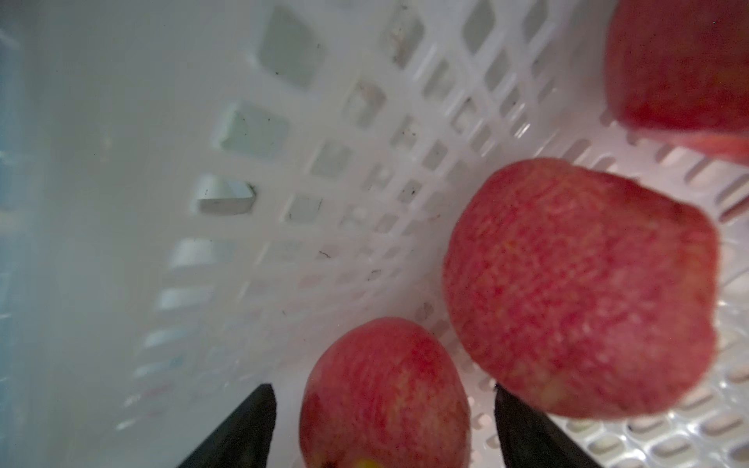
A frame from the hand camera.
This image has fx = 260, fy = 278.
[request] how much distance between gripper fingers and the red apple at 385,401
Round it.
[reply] 2 cm
